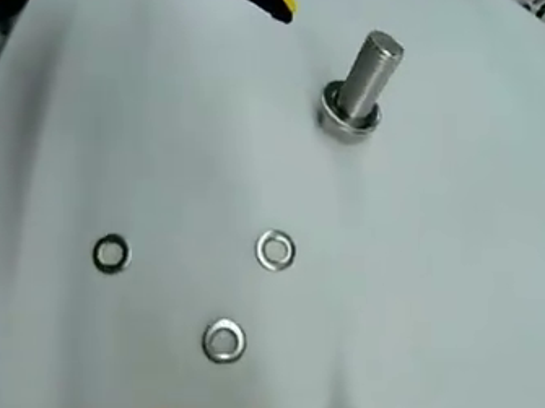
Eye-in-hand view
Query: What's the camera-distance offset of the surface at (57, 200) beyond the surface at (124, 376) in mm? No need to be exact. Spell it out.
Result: twenty-seven millimetres
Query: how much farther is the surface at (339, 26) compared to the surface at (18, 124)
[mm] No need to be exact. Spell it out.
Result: eighty-four millimetres
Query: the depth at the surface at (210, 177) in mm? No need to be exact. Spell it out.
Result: one hundred seventy-four millimetres
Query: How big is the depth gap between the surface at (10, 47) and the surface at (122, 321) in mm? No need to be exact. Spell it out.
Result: sixty millimetres
